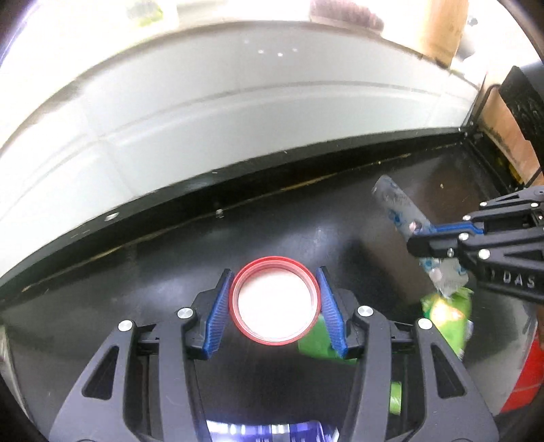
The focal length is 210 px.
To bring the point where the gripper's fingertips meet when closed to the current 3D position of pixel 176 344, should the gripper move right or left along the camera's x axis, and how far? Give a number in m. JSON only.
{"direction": "left", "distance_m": 0.032}

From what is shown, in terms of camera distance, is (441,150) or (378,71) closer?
(378,71)

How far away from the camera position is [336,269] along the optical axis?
0.605ft

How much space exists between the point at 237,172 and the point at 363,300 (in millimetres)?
167

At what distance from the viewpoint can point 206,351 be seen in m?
0.062

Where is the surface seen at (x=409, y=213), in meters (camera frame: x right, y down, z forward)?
(0.103, -0.006, 0.134)

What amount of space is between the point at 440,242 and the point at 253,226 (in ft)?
0.537

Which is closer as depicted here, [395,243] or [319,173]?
[395,243]

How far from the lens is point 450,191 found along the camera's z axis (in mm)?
252

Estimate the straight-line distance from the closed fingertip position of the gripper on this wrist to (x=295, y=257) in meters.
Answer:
0.062

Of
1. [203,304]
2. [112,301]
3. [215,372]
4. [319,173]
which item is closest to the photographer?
[203,304]

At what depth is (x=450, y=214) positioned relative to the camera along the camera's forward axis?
22.6 centimetres

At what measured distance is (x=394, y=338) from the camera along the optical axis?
0.203ft

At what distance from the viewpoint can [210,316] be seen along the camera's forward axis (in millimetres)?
75

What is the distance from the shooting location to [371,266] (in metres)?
0.186

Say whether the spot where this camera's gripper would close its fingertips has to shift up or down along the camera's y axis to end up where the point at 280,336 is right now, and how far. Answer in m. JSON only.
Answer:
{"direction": "down", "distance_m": 0.026}

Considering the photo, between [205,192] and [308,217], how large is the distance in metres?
0.105

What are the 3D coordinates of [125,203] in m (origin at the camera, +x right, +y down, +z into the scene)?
(-0.143, -0.017, 0.165)

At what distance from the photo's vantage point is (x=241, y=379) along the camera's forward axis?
0.428 feet

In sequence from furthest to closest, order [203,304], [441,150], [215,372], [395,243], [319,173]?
[441,150] → [319,173] → [395,243] → [215,372] → [203,304]

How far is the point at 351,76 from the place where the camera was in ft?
0.501

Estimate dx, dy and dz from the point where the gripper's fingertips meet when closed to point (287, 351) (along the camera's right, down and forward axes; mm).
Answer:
(12, 70, 15)

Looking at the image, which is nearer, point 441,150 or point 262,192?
point 262,192

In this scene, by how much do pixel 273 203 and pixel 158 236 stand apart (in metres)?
0.128

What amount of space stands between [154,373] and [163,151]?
19.1 cm

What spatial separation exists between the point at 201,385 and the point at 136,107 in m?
0.217

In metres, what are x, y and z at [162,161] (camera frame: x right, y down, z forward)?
(-0.093, -0.050, 0.154)
